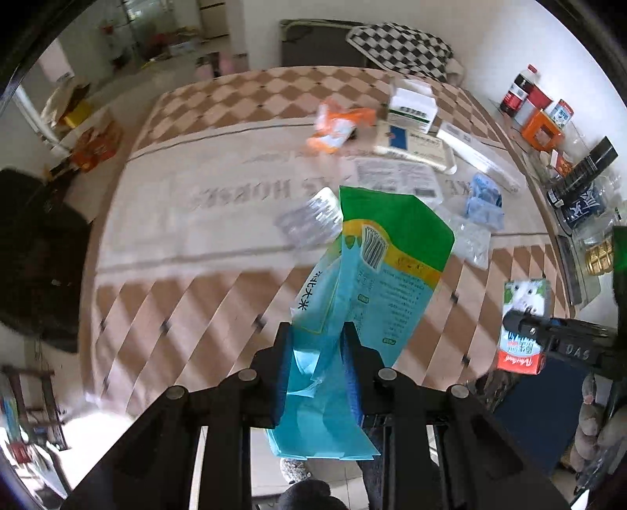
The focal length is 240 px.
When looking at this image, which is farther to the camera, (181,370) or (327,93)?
(327,93)

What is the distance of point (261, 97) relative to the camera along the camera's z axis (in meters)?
0.401

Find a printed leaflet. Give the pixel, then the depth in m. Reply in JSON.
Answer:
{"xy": [396, 177], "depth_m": 0.314}

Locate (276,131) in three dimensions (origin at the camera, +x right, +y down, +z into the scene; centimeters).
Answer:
(-6.3, -23.3, 35.8)

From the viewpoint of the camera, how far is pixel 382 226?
0.443 ft

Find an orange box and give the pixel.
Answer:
(543, 128)

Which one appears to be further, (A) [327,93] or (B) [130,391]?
(A) [327,93]

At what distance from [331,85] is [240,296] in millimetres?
487

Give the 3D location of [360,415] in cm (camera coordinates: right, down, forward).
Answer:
(1.5, 4.6, 6.3)

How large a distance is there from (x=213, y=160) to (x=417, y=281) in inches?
13.68

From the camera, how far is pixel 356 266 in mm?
122

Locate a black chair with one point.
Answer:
(35, 251)

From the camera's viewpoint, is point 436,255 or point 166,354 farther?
point 166,354

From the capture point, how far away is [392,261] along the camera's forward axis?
0.134 metres

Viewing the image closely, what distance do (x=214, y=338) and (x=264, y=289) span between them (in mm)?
85

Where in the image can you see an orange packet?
(337,126)

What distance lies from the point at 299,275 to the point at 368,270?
15.9 centimetres

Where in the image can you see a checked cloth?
(400, 43)

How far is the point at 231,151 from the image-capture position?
0.339 m

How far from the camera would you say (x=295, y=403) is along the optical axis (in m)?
0.119

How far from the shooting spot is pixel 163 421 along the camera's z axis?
0.169 ft

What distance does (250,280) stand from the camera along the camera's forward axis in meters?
0.279
